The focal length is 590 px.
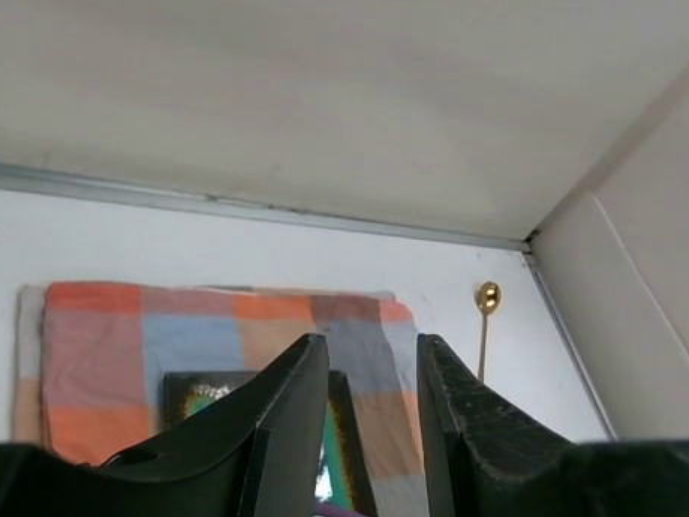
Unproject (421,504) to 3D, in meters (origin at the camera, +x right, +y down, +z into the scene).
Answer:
(0.088, 0.280, 0.651)

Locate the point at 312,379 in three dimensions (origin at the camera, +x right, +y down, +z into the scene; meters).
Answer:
(-0.006, 0.025, 0.120)

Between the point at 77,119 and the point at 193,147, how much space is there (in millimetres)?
130

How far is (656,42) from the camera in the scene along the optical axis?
78.2 centimetres

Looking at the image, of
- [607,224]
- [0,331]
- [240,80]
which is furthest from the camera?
[607,224]

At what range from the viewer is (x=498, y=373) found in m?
0.84

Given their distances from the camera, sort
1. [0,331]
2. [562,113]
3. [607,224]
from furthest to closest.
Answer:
[607,224] → [562,113] → [0,331]

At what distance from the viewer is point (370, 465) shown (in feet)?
2.14

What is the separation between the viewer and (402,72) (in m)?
0.72

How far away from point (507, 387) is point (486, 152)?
0.35 m

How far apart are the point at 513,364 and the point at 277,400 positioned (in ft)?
2.71

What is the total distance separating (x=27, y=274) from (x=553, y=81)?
2.256 feet

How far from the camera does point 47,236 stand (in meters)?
0.66

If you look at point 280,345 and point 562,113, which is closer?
point 280,345

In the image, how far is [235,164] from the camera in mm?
777

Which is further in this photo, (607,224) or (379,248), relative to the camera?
(607,224)

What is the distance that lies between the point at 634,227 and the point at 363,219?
1.461ft

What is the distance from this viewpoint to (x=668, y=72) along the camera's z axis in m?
0.83

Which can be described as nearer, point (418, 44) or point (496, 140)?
point (418, 44)

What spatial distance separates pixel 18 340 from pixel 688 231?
0.88 meters

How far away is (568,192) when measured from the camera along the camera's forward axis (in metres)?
1.02

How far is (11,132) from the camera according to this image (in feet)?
2.17

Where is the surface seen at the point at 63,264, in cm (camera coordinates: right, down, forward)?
(-29.9, 0.7, 65.0)
